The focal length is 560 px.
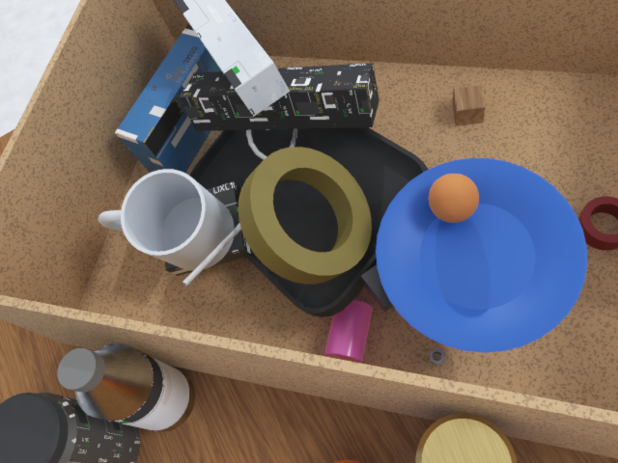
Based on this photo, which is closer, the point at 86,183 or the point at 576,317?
the point at 576,317

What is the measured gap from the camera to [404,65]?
2.174ft

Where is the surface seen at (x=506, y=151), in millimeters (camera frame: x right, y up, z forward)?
(208, 84, 589)

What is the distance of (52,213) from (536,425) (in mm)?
467

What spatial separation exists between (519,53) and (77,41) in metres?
0.457

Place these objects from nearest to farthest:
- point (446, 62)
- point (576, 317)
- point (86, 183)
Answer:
point (576, 317) → point (86, 183) → point (446, 62)

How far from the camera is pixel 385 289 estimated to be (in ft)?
1.462

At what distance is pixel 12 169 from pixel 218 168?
209 millimetres

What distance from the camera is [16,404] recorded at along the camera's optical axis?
17.27 inches

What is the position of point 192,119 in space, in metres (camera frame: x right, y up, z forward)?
(-0.116, 0.112, 0.565)

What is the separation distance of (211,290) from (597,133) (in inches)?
17.02

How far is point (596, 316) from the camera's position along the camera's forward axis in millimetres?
502

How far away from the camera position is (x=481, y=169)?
46.6 centimetres

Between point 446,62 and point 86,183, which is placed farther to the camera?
point 446,62

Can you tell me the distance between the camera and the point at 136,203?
19.67 inches

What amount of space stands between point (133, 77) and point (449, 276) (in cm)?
43.0

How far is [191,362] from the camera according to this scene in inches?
19.65

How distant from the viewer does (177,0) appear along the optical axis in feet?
1.818

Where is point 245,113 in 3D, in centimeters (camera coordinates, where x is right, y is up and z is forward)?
(-6.0, 11.3, 54.2)

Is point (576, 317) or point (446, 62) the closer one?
point (576, 317)

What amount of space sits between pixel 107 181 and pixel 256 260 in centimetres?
21.0

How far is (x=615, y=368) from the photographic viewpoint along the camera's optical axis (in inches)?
18.94

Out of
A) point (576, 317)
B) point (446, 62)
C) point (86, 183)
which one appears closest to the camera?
point (576, 317)
